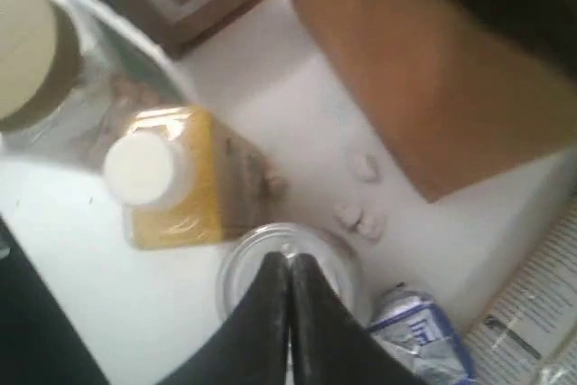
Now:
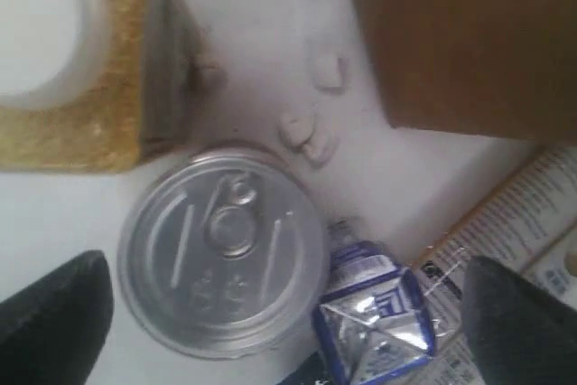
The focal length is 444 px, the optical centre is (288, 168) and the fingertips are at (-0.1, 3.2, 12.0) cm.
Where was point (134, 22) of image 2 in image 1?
[205, 158]
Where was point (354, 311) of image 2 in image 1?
[396, 340]
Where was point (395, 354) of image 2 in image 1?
[439, 378]
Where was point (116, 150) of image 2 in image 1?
[205, 230]
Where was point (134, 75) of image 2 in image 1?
[211, 187]
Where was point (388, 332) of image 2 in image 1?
[429, 357]
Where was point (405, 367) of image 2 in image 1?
out of view
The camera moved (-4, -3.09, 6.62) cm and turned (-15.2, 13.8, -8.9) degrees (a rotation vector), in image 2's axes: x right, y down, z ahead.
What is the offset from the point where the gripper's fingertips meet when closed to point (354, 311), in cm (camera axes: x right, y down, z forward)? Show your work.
Match in image 1: (396, 340)
Lens distortion: small
Corrected for the turn = (396, 340) rotated by (15.2, -13.8, 8.9) degrees = (267, 217)
Shift in y = 217 − 311 = -94 px
Pixels from centre = 217 − 168 = 49 px
Depth = (focal length × move down − pixels from centre × move ahead) ÷ shift = (444 × (-3.09) − 49 × 6.62) ÷ (-94) = (-1371.96 − 324.38) ÷ (-94) = -1696.34 ÷ (-94) = 18.0 cm
Right of the camera = (x − centre x) × depth ÷ focal length = (354 − 288) × 18.0 ÷ 444 = 2.7 cm
Down from the camera = (y − centre y) × depth ÷ focal length = (311 − 168) × 18.0 ÷ 444 = 5.8 cm
From the fingertips = (right, down, depth) − fingertips = (2.7, 5.8, 18.0) − (-0.1, 3.2, 12.0) = (2.8, 2.6, 6.0) cm
Between the fingers? no
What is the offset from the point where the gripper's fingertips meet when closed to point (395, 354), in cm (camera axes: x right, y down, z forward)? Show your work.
Match in image 1: (439, 378)
Lens distortion: small
Corrected for the turn = (439, 378) rotated by (15.2, -13.8, 8.9) degrees = (298, 252)
Shift in y = 252 − 354 = -102 px
Pixels from centre = 252 − 168 = 84 px
Depth = (focal length × move down − pixels from centre × move ahead) ÷ shift = (444 × (-3.09) − 84 × 6.62) ÷ (-102) = (-1371.96 − 556.08) ÷ (-102) = -1928.04 ÷ (-102) = 18.9 cm
Right of the camera = (x − centre x) × depth ÷ focal length = (395 − 288) × 18.9 ÷ 444 = 4.6 cm
Down from the camera = (y − centre y) × depth ÷ focal length = (354 − 168) × 18.9 ÷ 444 = 7.9 cm
From the fingertips = (right, down, depth) − fingertips = (4.6, 7.9, 18.9) − (-0.1, 3.2, 12.0) = (4.7, 4.7, 6.9) cm
Between the fingers? no
